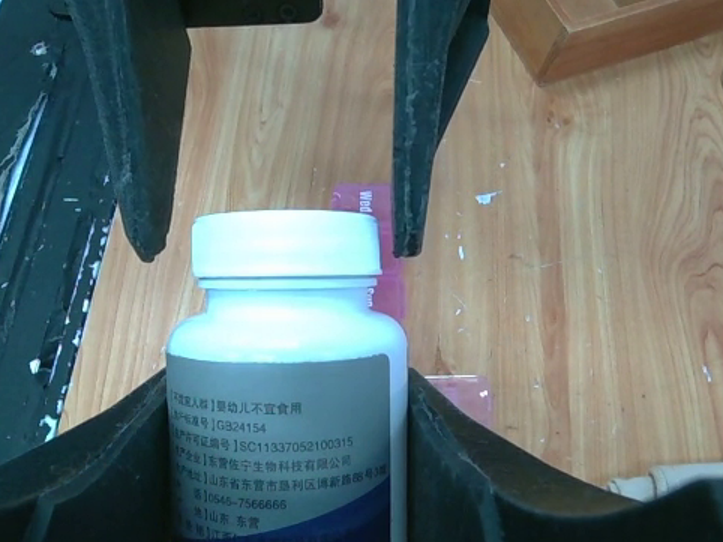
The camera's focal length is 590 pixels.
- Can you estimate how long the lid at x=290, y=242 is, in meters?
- 0.036 meters
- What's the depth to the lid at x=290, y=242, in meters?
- 0.103 meters
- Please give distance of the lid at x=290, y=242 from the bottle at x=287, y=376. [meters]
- 0.023 meters
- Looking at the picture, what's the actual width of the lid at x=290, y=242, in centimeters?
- 1.2 centimeters
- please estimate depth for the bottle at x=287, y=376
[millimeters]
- 99 millimeters
